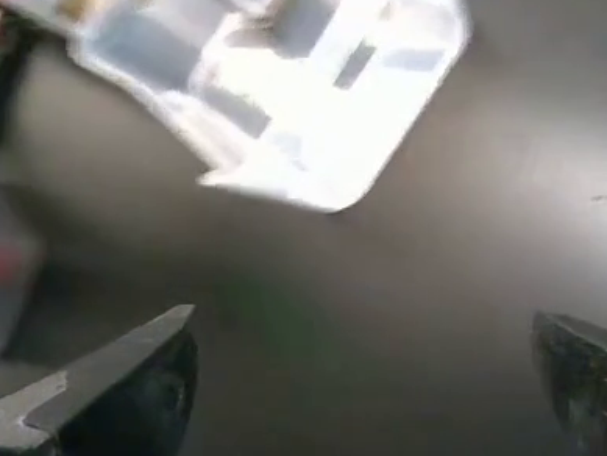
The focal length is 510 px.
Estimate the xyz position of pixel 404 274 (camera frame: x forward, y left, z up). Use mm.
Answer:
(232, -47, -21)

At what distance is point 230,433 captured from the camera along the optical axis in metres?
0.272

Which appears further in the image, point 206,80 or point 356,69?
point 206,80

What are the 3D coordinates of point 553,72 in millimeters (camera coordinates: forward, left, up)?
(213, -106, 66)

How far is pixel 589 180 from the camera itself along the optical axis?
0.637 feet

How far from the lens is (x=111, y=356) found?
0.265 feet

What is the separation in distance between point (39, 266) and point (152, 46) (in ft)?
0.738

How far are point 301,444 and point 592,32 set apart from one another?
8.90 inches

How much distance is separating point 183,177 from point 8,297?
205 millimetres

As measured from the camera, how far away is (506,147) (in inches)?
8.54

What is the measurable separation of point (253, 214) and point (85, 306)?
0.174 meters

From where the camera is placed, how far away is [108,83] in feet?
1.451

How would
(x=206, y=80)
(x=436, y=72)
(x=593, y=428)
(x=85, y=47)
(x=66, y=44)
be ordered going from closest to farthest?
(x=593, y=428), (x=436, y=72), (x=85, y=47), (x=206, y=80), (x=66, y=44)

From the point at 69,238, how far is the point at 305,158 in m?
0.242

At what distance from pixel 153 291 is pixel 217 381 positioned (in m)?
0.088

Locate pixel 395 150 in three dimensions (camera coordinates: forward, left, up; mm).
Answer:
(250, -46, 38)

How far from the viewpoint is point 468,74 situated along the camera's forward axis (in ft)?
0.775

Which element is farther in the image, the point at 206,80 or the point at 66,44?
the point at 66,44

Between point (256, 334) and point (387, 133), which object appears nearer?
point (387, 133)

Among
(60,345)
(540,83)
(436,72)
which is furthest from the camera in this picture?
(60,345)

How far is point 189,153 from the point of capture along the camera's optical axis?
1.151 ft

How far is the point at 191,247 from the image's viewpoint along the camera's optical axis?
1.072 feet

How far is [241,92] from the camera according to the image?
1.089 ft
